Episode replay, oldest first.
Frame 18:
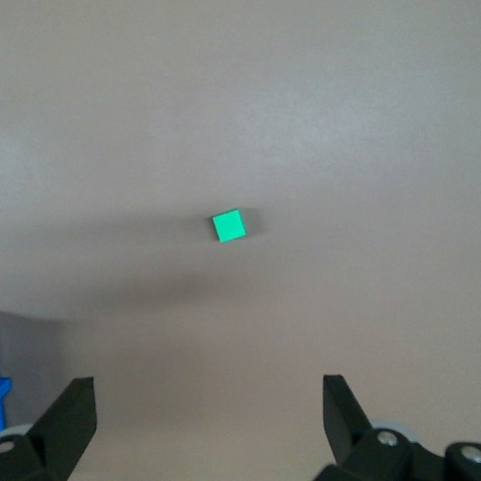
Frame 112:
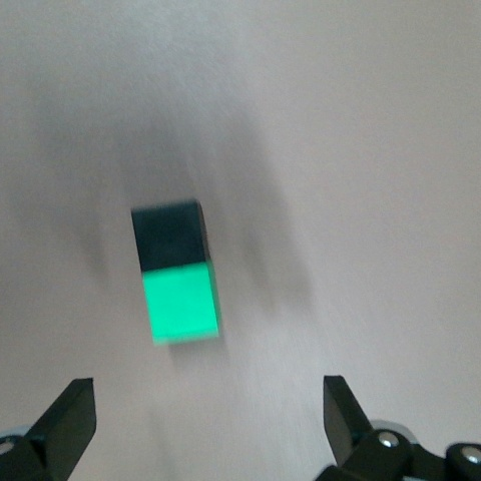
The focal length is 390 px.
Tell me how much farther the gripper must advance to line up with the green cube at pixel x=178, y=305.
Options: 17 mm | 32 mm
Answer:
32 mm
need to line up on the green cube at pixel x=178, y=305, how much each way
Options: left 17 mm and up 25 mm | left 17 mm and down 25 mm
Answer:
left 17 mm and up 25 mm
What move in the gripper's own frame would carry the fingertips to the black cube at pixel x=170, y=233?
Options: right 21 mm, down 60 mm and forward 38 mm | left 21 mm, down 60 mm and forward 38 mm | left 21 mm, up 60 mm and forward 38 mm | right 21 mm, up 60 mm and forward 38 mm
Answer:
left 21 mm, up 60 mm and forward 38 mm
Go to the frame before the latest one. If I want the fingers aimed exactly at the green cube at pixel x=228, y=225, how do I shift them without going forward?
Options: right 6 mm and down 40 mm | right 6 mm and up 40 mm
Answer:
right 6 mm and up 40 mm
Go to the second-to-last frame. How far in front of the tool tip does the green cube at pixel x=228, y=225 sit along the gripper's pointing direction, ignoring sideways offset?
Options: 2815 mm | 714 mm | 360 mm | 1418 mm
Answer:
360 mm
